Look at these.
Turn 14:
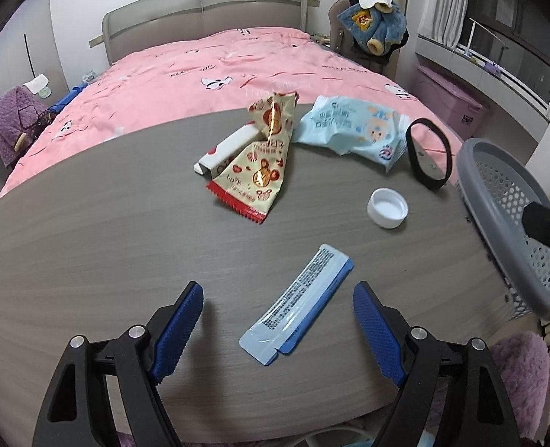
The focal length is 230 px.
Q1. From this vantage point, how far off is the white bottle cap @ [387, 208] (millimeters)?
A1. 157 mm

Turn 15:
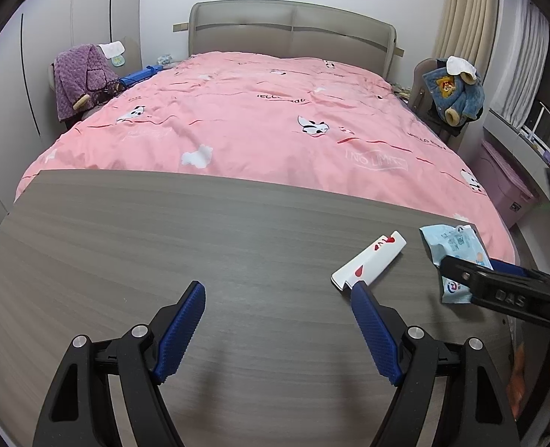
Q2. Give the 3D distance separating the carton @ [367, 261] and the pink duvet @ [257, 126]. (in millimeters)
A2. 415 mm

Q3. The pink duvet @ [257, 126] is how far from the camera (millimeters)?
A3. 486 mm

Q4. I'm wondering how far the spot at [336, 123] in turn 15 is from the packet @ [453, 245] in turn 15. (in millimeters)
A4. 456 mm

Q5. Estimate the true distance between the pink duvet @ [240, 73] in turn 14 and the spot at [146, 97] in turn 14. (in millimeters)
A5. 261 mm

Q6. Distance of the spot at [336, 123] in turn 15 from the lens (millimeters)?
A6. 537 mm

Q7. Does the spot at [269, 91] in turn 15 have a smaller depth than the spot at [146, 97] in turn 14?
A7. no

